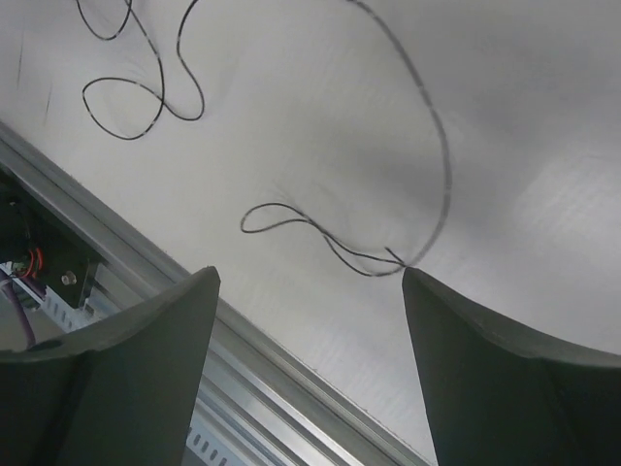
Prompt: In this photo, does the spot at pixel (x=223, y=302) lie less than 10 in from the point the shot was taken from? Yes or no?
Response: No

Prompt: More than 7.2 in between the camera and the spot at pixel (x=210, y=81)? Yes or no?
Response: Yes

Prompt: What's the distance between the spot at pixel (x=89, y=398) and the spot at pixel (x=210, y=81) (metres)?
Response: 0.234 m

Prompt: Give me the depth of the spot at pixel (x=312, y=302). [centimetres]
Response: 26.7 cm

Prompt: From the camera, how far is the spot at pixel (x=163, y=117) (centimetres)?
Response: 27.7 cm

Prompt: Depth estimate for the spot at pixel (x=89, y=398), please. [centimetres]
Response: 6.5 cm

